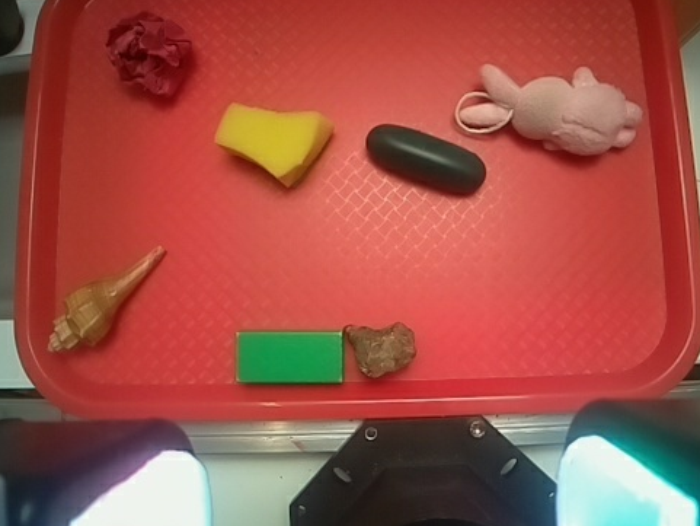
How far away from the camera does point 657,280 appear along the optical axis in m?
0.30

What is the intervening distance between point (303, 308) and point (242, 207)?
7.7 centimetres

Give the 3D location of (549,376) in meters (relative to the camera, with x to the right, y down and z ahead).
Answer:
(0.125, 0.071, 0.295)

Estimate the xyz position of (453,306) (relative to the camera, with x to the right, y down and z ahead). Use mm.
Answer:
(65, 28, 303)

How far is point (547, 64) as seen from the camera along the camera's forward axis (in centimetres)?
31.7

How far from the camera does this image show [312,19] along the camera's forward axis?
1.075ft

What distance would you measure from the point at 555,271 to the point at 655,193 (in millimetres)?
88

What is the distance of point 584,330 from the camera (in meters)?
0.30

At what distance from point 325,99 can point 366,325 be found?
0.498 feet

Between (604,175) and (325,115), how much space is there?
0.622 ft

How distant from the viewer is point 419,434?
0.28 m

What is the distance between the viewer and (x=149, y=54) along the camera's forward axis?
0.31 meters

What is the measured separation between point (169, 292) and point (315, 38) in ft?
0.64

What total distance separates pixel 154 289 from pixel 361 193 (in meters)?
0.15

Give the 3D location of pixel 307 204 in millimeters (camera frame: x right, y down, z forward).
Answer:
(-28, -38, 315)

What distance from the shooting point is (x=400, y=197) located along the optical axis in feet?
1.02

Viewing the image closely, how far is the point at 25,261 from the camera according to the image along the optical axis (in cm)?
30.6

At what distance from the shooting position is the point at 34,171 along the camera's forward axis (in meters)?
0.31
